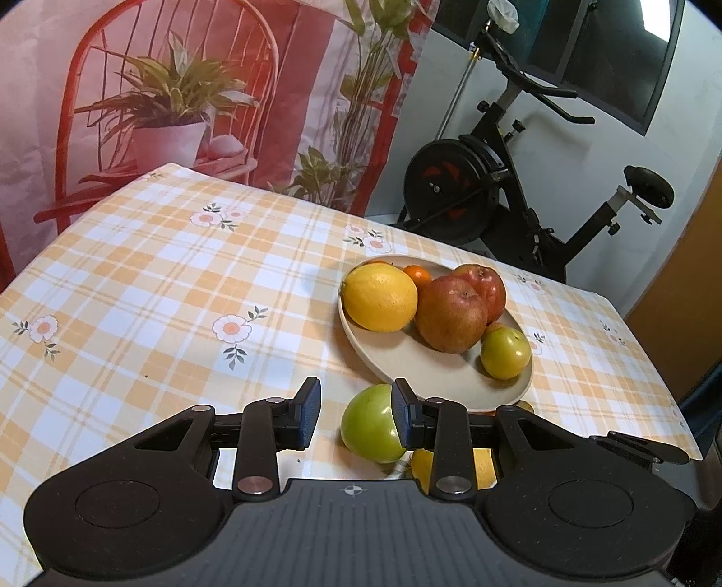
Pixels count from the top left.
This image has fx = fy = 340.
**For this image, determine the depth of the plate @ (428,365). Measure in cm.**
28.1 cm, roughly.

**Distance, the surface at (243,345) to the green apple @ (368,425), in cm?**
I get 11.9 cm.

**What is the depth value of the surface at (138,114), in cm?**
Looks like 38.2 cm.

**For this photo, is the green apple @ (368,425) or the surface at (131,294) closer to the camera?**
I'd say the green apple @ (368,425).

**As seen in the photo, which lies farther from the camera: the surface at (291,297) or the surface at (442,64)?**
Probably the surface at (442,64).

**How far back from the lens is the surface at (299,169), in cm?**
Its depth is about 77.2 cm.

